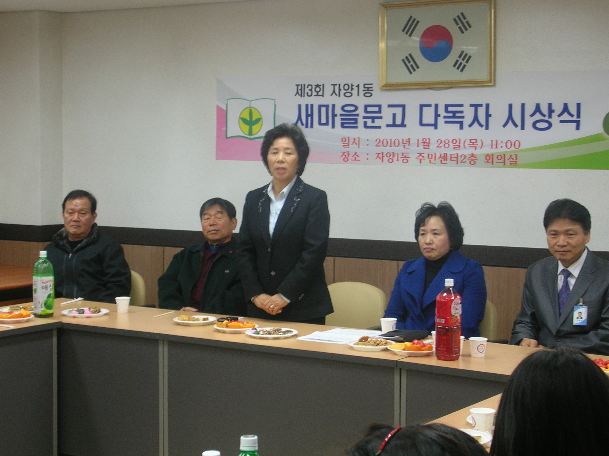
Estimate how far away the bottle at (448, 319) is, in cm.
491.1
